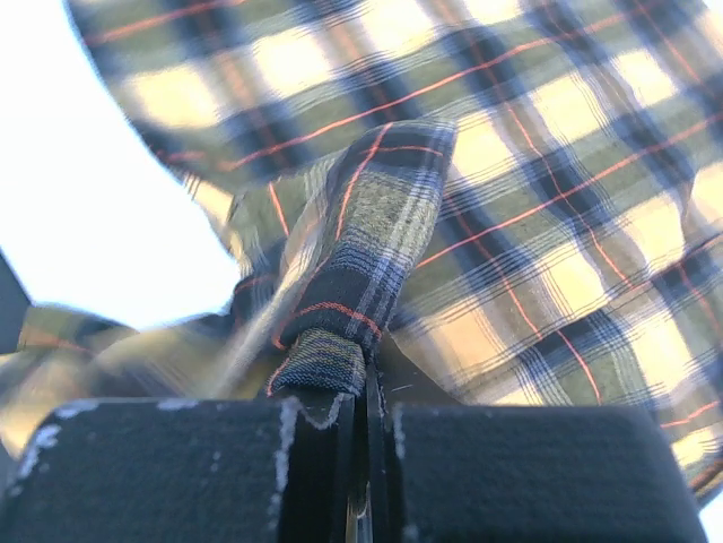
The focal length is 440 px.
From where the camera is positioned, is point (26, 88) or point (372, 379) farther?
point (26, 88)

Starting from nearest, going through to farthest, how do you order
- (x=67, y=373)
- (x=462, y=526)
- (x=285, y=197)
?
(x=462, y=526)
(x=67, y=373)
(x=285, y=197)

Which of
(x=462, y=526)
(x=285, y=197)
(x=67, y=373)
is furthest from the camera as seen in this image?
(x=285, y=197)

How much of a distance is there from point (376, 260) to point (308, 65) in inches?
11.71

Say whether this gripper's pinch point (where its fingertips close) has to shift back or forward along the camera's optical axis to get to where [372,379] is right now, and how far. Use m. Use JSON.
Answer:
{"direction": "back", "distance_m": 0.054}

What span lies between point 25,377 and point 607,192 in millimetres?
429

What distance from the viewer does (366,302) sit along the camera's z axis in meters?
0.117

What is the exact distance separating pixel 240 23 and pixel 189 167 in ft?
0.441

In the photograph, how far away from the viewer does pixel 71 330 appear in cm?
28.2

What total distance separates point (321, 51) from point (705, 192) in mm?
355

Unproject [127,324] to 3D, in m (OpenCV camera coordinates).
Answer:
(-0.160, 0.038, 0.301)

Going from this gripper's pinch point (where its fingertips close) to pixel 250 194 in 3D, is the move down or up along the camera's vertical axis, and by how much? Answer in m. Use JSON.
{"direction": "up", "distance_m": 0.071}

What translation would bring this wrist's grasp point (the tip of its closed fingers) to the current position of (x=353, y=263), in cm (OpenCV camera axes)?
(-0.2, -1.8, -2.5)

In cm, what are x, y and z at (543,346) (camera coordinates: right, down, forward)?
(12.9, 5.6, 31.9)

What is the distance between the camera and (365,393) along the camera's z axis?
0.091 metres

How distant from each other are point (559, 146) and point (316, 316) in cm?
34.0

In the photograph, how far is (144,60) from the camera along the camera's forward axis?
1.153ft

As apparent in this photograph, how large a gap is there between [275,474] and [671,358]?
38.3 cm

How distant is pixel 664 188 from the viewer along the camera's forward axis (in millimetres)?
377

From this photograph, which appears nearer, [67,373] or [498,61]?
[67,373]

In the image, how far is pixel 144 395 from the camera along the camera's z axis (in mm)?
243

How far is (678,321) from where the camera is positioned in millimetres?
342

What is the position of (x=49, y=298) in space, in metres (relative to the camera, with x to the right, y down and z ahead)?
(-0.212, 0.021, 0.299)

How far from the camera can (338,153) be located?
1.143 ft

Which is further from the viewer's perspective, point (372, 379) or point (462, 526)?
point (372, 379)

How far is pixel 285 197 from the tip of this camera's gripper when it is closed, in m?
0.196

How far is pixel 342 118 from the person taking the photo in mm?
358
